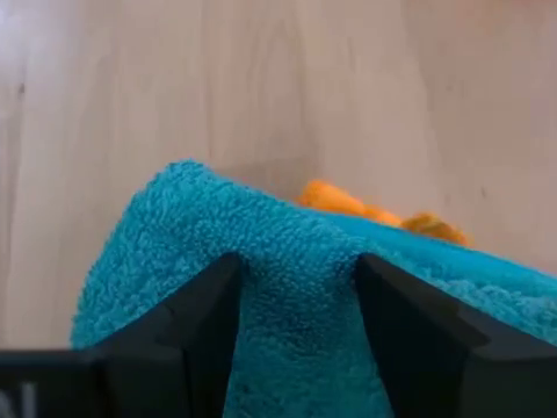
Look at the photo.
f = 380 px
What lateral and vertical jog brings the TCP onto the line toward the teal towel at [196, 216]? Use cm. Return JSON. Use signs: + is left and down. Answer: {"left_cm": 3.2, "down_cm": -1.4}
Give the along-axis distance from the fingertip plane to the teal towel. Use cm. Return JSON. Answer: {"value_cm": 1.0}
